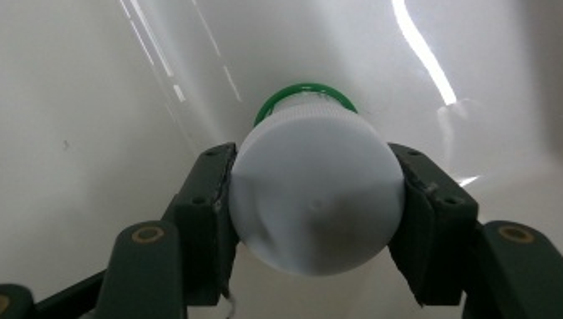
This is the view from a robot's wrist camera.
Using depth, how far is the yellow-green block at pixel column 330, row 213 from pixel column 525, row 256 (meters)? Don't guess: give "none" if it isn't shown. none
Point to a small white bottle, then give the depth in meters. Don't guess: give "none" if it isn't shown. column 314, row 196, 0.076m
